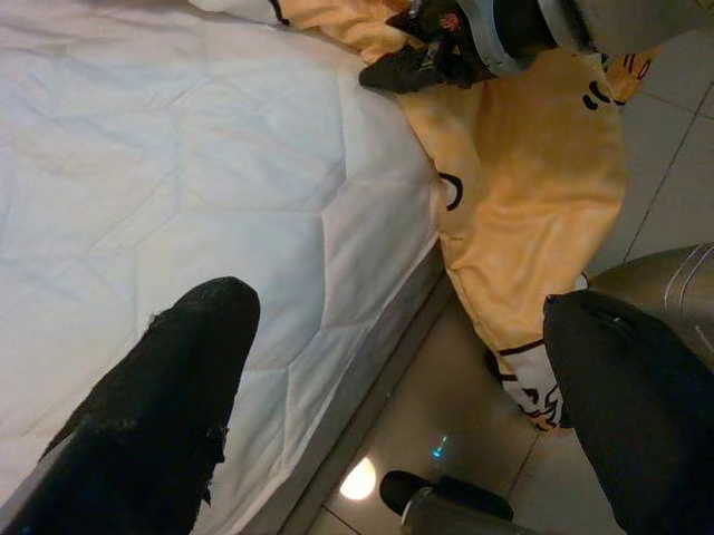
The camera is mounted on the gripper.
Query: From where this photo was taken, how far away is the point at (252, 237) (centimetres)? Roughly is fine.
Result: 30 centimetres
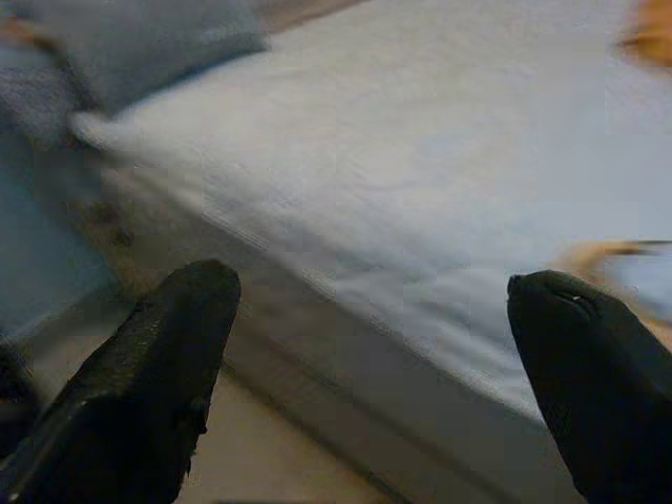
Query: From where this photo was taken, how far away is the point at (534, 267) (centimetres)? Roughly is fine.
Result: 39 centimetres
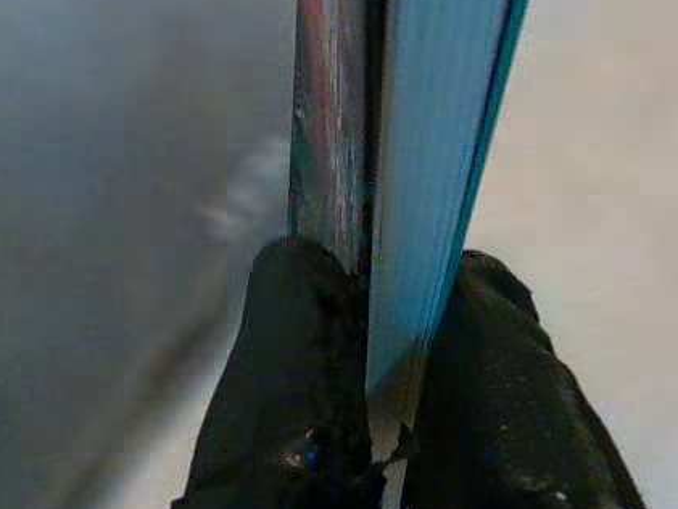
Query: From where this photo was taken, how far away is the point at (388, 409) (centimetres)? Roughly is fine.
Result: 8 centimetres
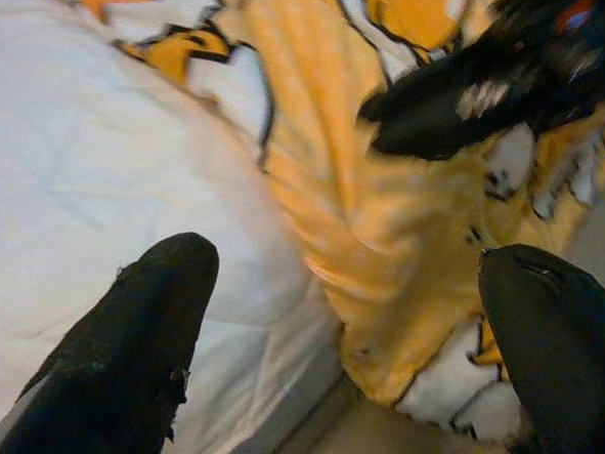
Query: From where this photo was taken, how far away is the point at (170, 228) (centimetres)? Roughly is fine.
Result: 31 centimetres
